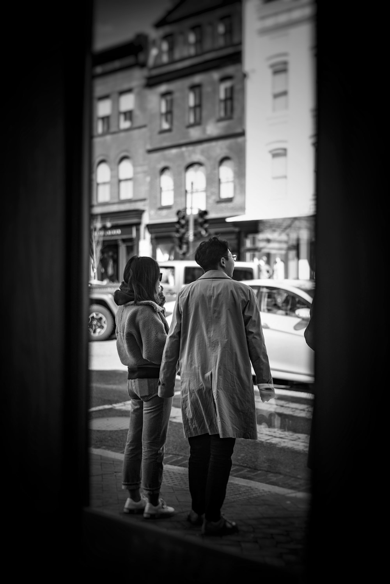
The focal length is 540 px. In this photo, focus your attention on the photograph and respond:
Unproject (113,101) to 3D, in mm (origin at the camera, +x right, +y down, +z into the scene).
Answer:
(-3762, -8841, 25125)

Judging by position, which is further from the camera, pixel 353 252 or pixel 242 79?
pixel 242 79

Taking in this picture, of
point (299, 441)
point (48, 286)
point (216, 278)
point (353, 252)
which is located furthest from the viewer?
point (299, 441)

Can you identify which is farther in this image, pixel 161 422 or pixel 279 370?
pixel 279 370

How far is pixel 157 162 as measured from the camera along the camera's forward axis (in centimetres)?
2473

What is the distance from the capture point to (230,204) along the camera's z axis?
22.3m

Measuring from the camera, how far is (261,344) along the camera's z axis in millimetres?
3010

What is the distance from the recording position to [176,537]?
2.11 metres

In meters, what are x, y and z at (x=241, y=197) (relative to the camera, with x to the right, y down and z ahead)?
(1.87, -3.82, 21.98)

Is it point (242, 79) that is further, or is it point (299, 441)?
point (242, 79)

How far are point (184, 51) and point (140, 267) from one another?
72.3ft

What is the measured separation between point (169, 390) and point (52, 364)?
1251 mm

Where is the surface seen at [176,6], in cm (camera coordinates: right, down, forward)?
(-25, -374, 711)

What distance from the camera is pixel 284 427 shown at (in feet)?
18.9

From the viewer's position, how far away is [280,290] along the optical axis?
7871 millimetres

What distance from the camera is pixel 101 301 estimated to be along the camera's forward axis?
11516 millimetres

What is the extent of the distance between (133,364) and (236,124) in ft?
66.7

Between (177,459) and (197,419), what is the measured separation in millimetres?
1942

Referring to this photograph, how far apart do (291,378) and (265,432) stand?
1917mm

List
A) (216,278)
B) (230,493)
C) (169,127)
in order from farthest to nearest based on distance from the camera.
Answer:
(169,127)
(230,493)
(216,278)

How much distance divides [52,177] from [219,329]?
135cm

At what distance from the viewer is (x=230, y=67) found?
21.9 metres

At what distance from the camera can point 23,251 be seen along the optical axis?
2.01 meters
